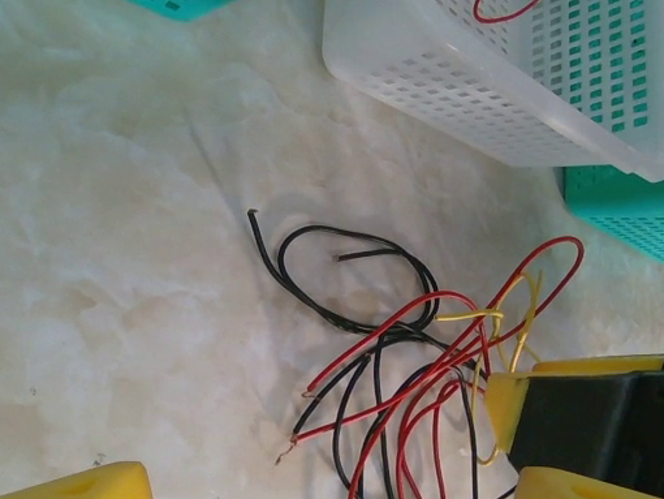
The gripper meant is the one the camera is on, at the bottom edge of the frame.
the teal basket located at (651, 215) lateral offset from the gripper axis: right 25 cm
required lateral move for the white basket located at (567, 84): right
gripper-frame up/down to the white basket located at (567, 84): up 5 cm
forward gap from the jaw tips along the approach axis to the teal basket located at (651, 215): 31 cm
